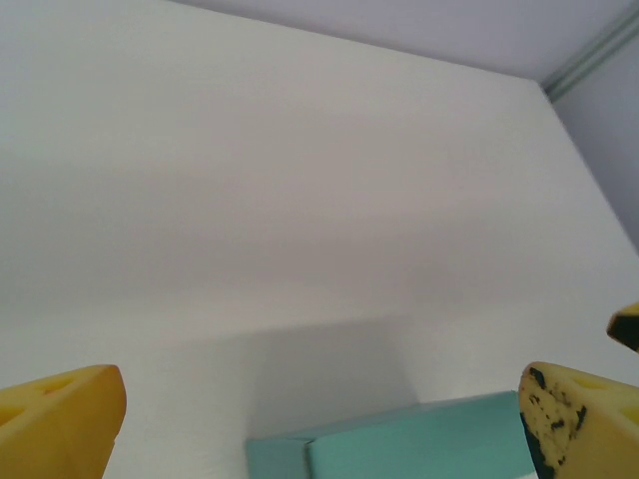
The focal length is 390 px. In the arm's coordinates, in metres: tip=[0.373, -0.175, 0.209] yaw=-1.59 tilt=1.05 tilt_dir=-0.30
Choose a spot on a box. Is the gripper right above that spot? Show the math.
Box: at (471, 436)
Where the gripper would land: (193, 435)
Gap right in the image ≈ 0.131 m
Gap up in the image ≈ -0.003 m
Image right, in the arm's axes = (cos(yaw), sin(yaw)) = (cos(-1.59), sin(-1.59)) = (-0.019, -1.000)
Image up, in the arm's axes = (-sin(yaw), cos(yaw)) = (1.000, -0.019)
Move = gap right × image right + gap up × image up = 0.131 × (-0.019, -1.000) + (-0.003) × (1.000, -0.019) = (-0.005, -0.131) m
Target = tip + move = (0.373, -0.175) + (-0.005, -0.131) = (0.368, -0.306) m
Length of the move = √((-0.005)² + (-0.131)²) = 0.131 m
Lined up (within 0.02 m)? 0.131 ≥ 0.02, so no
